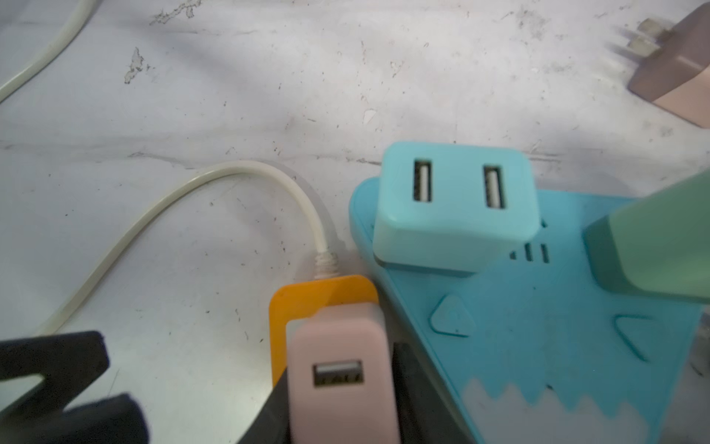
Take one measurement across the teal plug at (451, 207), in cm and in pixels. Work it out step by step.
Physical size ~ 3.9 cm
Endpoints: (378, 202), (539, 215)
Apparent size = sqrt((539 - 378)**2 + (215 - 202)**2) = 162 px
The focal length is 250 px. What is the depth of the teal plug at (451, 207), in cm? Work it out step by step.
Distance = focal length * physical size / apparent size = 250 * 3.9 / 162 = 6.0 cm
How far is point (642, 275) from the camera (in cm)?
7.8
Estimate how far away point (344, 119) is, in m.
0.160
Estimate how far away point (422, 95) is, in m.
0.159
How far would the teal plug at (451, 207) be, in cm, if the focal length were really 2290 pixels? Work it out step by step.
Distance = focal length * physical size / apparent size = 2290 * 3.9 / 162 = 55.1 cm
